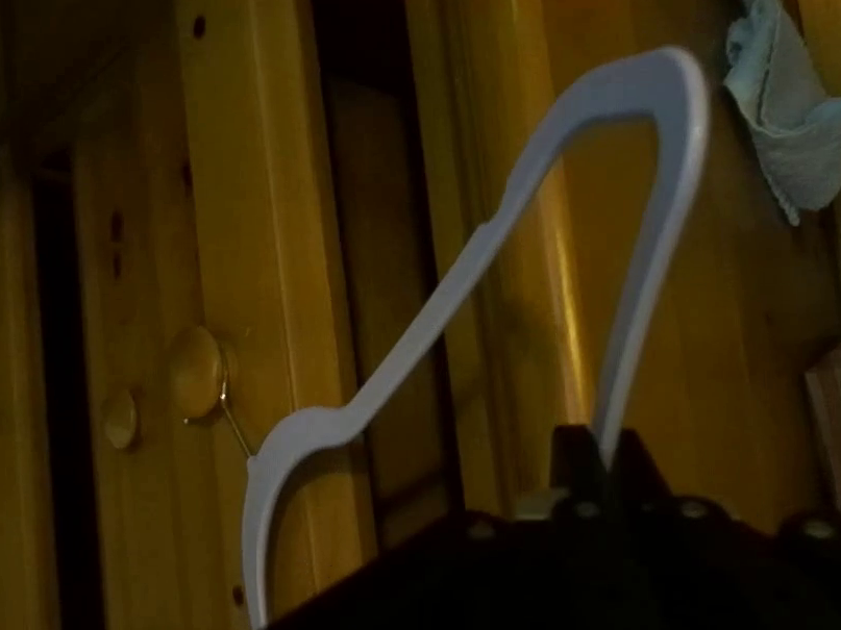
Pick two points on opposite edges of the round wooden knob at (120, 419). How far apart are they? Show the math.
Physical size ≈ 4.5 cm
Edge pixels: (120, 388), (120, 450)
Apparent size = 450 − 388 = 62 px
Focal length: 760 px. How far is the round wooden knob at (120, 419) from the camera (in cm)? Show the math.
Depth = focal length × physical size ÷ apparent size = 760 × 4.5 ÷ 62 = 55.2 cm
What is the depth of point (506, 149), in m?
0.296
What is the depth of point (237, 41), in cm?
36.4
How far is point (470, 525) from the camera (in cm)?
12.0
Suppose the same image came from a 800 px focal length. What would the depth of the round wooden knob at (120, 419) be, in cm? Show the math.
Depth = focal length × physical size ÷ apparent size = 800 × 4.5 ÷ 62 = 58.1 cm
